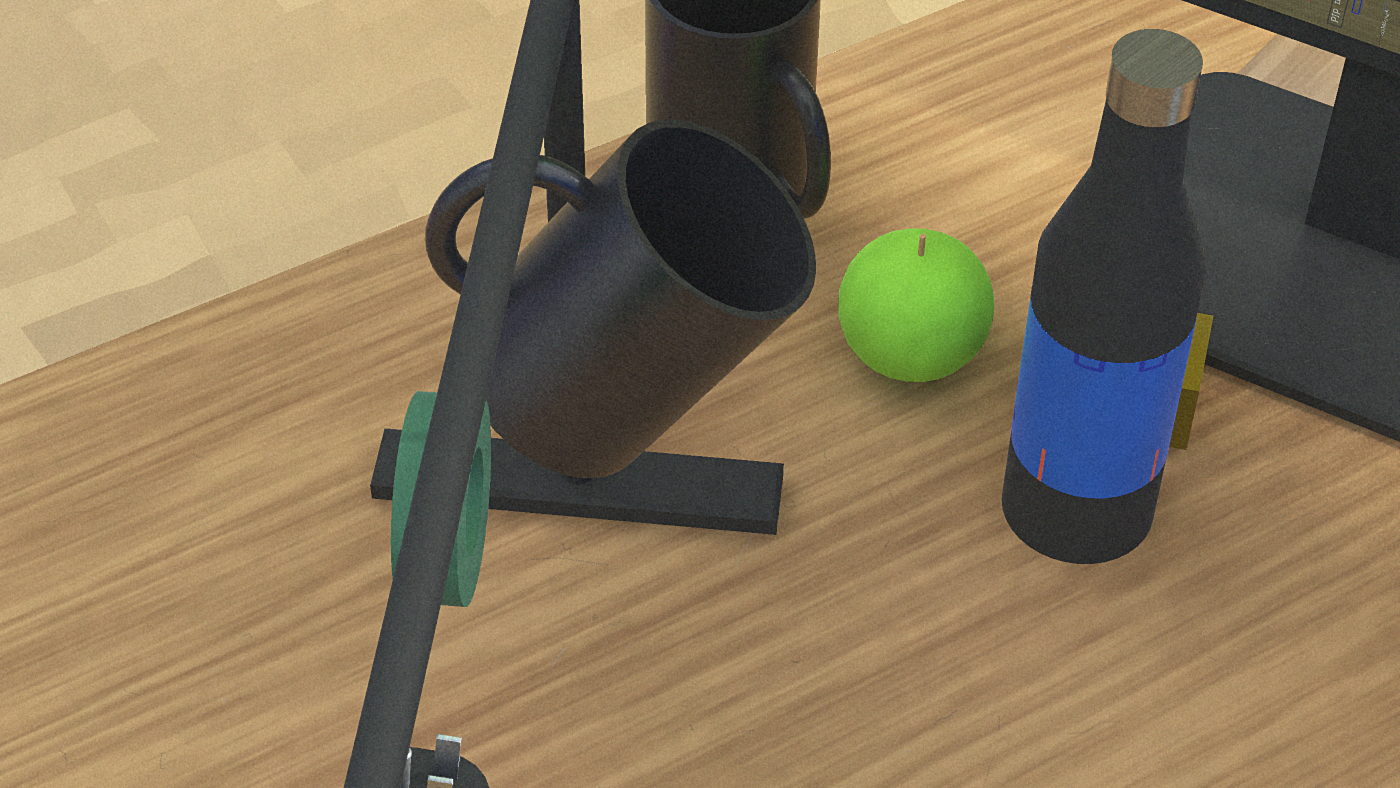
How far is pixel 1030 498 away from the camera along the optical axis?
101.1 cm

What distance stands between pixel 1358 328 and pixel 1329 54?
186mm

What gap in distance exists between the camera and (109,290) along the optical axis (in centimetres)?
222.6

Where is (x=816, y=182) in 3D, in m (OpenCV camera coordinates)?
(0.048, -0.087, 1.082)

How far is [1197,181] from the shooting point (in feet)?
3.780

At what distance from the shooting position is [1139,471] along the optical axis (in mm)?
989

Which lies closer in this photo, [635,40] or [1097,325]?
[1097,325]

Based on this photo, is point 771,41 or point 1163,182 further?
point 771,41

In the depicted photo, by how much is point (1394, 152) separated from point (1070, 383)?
22.2 cm

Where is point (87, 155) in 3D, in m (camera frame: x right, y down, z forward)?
(-0.542, -0.211, 2.337)

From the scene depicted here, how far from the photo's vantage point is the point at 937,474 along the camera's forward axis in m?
1.054

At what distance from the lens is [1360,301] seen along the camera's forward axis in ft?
3.623

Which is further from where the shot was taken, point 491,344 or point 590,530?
point 590,530

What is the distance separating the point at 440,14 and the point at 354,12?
8.1cm

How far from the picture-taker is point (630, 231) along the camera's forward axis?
2.649 ft

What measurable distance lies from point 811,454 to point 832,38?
1.437 metres

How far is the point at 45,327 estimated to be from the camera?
2.197 metres
